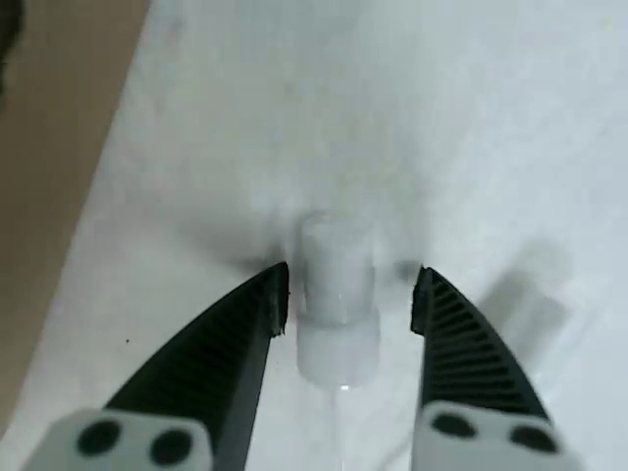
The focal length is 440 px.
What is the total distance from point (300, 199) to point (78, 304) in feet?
0.278

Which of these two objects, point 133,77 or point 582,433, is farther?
point 582,433

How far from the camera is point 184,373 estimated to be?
0.095 meters

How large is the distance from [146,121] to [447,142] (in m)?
0.091

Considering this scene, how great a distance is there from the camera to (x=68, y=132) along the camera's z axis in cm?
12.3

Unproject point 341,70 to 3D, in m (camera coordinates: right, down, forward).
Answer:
(0.006, -0.048, 0.128)

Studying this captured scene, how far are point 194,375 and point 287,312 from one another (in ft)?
0.158

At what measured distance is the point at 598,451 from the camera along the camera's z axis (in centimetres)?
18.3

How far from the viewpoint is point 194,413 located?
86 mm

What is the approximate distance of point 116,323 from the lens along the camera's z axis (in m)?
0.154

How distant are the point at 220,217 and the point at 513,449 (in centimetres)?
10.3

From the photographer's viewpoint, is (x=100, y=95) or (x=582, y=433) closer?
(x=100, y=95)

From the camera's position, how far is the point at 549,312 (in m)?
0.159

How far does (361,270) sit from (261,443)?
0.085 m

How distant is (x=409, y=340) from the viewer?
0.528 ft

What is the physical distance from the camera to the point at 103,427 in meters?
0.076

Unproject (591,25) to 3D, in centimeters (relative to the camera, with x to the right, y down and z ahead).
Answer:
(7.7, -6.1, 12.7)

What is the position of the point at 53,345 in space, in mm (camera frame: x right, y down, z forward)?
(-95, 39, 157)

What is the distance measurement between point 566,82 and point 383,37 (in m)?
0.057

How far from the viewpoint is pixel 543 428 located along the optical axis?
0.076 metres
